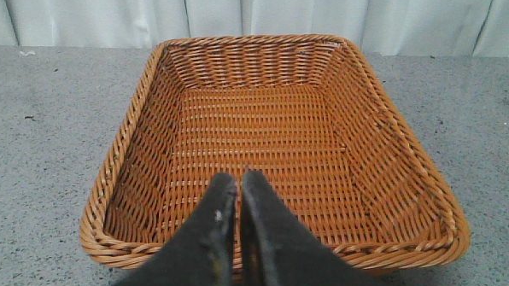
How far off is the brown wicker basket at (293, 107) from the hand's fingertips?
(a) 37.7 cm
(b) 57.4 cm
(a)

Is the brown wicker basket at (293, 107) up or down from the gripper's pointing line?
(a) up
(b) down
(b)

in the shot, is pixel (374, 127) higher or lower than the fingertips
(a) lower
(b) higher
(b)

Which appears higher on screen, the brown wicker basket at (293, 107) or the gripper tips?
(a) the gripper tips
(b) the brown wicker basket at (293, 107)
(b)

